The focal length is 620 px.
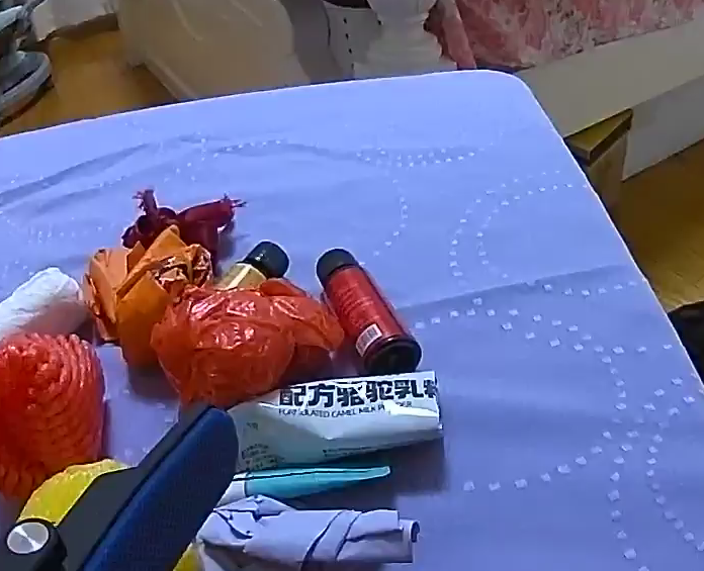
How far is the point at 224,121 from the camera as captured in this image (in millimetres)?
440

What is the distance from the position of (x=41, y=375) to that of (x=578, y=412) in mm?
196

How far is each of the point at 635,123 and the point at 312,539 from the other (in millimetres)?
1263

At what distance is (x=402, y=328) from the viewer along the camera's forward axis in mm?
239

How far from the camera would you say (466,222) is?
31.6 centimetres

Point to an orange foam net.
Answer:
(30, 412)

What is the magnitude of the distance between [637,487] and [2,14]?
8.245 feet

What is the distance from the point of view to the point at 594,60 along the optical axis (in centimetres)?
96.5

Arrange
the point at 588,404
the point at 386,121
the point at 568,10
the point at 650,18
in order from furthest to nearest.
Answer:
the point at 650,18, the point at 568,10, the point at 386,121, the point at 588,404

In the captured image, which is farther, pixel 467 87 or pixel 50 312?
pixel 467 87

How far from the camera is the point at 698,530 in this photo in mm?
173

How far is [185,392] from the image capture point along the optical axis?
221 millimetres

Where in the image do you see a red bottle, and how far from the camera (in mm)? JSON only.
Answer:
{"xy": [367, 311], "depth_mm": 247}

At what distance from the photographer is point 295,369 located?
22.9cm

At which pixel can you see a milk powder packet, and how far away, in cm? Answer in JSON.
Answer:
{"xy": [347, 412], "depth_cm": 21.3}

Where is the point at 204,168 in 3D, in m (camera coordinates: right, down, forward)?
(-0.098, -0.074, 0.396)

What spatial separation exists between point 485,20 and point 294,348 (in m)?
0.670

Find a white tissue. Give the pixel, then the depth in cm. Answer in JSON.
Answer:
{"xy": [28, 306], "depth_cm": 25.9}

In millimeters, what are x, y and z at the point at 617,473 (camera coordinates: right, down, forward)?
(90, 68, 197)

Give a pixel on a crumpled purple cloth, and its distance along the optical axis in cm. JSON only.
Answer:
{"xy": [301, 549], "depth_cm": 17.7}

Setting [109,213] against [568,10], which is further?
[568,10]

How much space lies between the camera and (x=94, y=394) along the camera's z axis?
23.0cm
